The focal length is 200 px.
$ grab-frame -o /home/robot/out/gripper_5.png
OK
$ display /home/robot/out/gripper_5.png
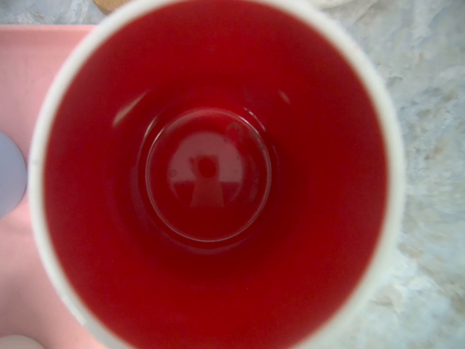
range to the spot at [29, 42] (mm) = 108
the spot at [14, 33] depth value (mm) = 103
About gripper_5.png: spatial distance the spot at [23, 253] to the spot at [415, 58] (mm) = 292
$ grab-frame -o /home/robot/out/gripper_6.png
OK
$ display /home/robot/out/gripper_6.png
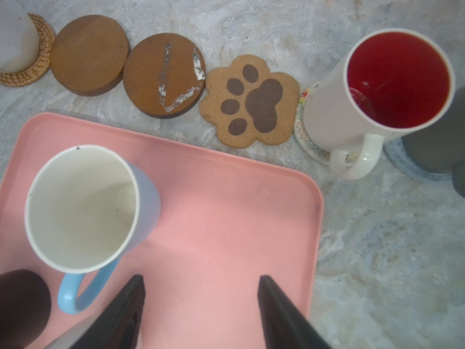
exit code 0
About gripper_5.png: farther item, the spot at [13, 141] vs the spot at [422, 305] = spot at [422, 305]
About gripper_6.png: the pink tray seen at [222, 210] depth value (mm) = 238
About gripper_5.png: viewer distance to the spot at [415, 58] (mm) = 147
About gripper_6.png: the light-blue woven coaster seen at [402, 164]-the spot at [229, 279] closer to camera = spot at [229, 279]
